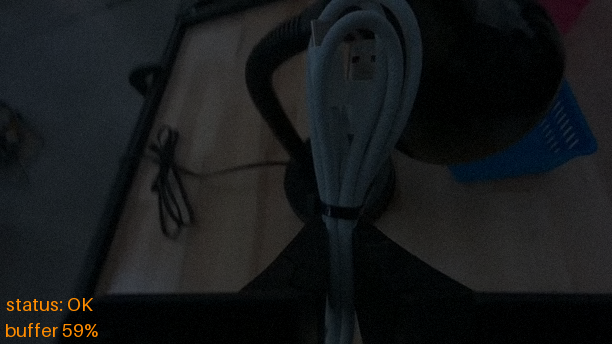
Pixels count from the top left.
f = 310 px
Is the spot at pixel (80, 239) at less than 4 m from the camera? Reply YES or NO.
YES.
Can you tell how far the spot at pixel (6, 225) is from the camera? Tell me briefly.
Roughly 1.97 m.
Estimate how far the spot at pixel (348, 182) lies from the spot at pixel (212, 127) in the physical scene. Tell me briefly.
Around 0.43 m, point to point.
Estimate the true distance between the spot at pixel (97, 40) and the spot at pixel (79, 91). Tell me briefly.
0.60 m or so.
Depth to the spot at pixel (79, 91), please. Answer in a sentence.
Its depth is about 2.43 m.
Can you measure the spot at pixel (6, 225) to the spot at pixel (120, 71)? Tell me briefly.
Best guess: 1.29 m.
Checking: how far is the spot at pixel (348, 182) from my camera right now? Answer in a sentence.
It's about 0.09 m away.
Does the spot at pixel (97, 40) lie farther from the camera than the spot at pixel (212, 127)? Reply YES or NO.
YES.
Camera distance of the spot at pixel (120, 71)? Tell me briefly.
2.37 m.
